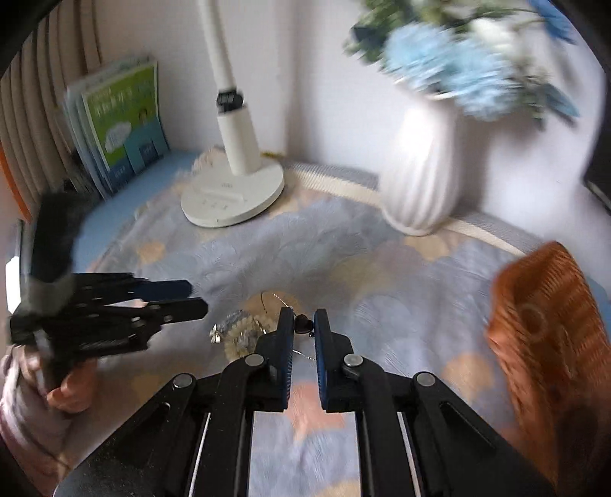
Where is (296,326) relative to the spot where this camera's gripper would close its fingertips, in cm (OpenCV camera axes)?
(-0.5, 0.0, -1.4)

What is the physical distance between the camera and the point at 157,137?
448 mm

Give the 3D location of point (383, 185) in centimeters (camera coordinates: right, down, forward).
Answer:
(8.5, -7.4, 23.7)

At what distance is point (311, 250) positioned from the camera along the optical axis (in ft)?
0.826

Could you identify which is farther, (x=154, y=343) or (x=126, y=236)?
(x=126, y=236)

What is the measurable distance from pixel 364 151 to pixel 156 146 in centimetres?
50.1

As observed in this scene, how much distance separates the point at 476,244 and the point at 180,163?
55.6 cm

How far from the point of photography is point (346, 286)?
0.727ft

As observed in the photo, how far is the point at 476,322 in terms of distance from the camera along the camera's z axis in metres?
0.181

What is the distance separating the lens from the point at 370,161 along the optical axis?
315 mm

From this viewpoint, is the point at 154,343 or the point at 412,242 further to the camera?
the point at 412,242

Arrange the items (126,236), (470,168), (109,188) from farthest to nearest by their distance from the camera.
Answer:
1. (109,188)
2. (126,236)
3. (470,168)

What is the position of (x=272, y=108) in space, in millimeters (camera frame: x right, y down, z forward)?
(-52, -231, 319)

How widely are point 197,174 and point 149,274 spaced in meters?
0.214

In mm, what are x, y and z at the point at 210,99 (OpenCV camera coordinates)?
(-177, -292, 347)

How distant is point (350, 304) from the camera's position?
0.686 ft

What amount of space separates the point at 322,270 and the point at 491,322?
7.00 inches

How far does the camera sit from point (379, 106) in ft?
0.816

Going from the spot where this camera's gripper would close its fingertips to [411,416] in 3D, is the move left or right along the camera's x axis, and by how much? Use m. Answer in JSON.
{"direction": "right", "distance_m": 0.034}

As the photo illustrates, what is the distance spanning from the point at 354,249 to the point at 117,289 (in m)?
0.242

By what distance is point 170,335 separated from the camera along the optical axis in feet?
0.639

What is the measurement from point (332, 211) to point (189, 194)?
214 mm

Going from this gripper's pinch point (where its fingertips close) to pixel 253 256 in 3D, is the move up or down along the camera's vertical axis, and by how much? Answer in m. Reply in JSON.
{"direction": "up", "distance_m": 0.034}

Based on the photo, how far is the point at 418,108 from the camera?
15.6 centimetres

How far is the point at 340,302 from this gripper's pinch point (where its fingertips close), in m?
0.089

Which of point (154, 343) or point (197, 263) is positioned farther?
point (197, 263)

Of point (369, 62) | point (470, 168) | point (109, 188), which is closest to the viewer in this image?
point (369, 62)
